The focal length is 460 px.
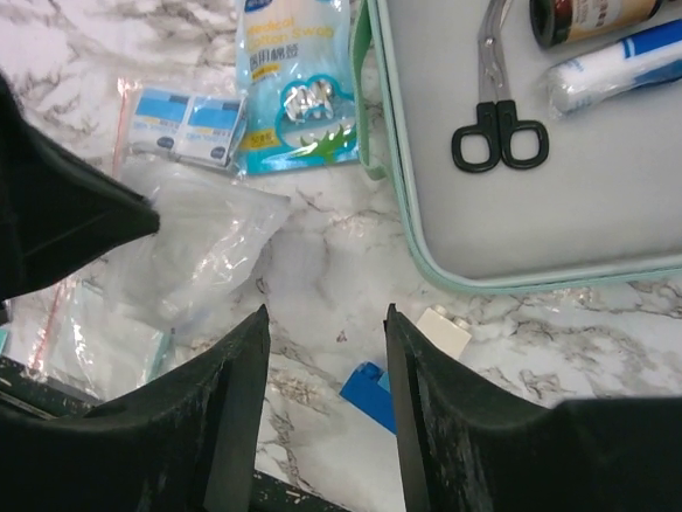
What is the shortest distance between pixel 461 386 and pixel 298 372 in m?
0.248

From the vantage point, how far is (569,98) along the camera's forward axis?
0.277 meters

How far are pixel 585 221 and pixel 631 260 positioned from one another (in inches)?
1.42

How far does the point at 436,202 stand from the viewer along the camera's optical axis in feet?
1.017

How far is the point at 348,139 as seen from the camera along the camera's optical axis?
0.323 meters

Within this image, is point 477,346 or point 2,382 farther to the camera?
point 2,382

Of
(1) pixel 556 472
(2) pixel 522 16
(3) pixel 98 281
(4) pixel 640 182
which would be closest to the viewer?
(1) pixel 556 472

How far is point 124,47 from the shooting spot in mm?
374

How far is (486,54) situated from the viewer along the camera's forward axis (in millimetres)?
312

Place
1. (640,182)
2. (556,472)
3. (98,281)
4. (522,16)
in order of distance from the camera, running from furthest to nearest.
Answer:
(98,281), (522,16), (640,182), (556,472)

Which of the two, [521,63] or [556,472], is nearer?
[556,472]

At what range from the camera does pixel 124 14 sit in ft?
1.239

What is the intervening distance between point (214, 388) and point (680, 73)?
0.326m

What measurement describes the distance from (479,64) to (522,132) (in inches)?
2.22

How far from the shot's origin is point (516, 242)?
298mm

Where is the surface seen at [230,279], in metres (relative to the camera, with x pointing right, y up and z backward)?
(-0.056, -0.012, -0.232)

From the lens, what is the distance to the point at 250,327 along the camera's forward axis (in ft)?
0.425

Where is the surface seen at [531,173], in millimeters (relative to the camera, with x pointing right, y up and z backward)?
(126, 54, -300)

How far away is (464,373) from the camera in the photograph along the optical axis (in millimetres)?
94

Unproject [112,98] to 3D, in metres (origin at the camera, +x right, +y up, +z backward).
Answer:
(-0.185, 0.127, -0.371)

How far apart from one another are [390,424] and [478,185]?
6.47 inches

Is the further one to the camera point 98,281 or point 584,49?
point 98,281

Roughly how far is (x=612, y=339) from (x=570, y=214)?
84 mm
